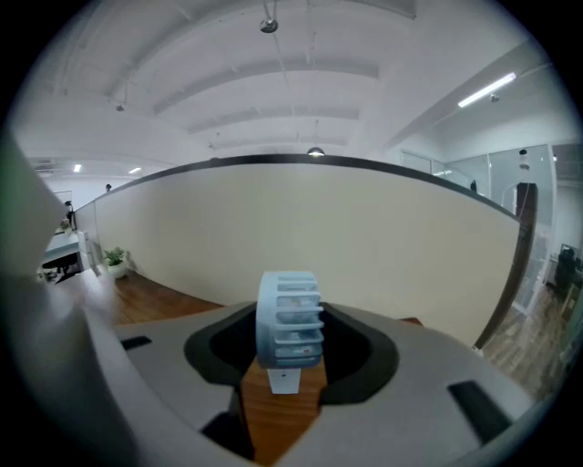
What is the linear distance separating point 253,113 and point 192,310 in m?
4.457

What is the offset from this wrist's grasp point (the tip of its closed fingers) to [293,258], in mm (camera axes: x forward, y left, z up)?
(94, -7, 18)

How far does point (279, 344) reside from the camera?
72 mm

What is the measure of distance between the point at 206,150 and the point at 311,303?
5.894 m

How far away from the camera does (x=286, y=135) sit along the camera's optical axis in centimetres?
379.1

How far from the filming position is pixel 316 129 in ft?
11.414

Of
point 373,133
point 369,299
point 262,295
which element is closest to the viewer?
point 262,295

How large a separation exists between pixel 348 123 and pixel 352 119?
0.187 metres

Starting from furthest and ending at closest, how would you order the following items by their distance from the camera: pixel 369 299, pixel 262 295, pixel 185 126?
pixel 185 126, pixel 369 299, pixel 262 295

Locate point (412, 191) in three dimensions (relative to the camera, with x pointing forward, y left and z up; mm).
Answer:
(162, -177, 65)

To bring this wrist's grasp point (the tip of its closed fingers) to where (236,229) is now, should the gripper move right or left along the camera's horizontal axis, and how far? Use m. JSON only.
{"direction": "left", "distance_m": 0.082}

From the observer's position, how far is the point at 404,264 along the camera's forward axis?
18.2 cm

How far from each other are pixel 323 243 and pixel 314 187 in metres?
0.078

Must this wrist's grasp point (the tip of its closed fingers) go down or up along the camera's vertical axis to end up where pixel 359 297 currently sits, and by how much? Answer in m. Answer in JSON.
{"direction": "down", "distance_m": 0.050}

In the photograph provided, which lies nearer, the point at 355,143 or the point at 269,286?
the point at 269,286

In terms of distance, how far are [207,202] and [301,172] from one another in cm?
15.7

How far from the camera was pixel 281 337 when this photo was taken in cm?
7.5

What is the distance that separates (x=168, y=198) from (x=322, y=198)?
286mm

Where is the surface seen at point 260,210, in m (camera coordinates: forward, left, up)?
(0.193, 0.047, 0.035)

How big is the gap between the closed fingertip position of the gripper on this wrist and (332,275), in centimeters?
11.3

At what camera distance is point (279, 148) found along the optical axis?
174.14 inches

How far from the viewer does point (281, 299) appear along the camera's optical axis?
84 millimetres

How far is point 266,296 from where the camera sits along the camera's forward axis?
83 mm

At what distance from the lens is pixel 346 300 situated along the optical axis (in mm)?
203

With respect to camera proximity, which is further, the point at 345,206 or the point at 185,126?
the point at 185,126

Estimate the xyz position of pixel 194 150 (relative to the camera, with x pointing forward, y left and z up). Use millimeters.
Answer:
(3573, 3318, 2804)

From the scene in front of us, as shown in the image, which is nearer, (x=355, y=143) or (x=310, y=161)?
(x=310, y=161)
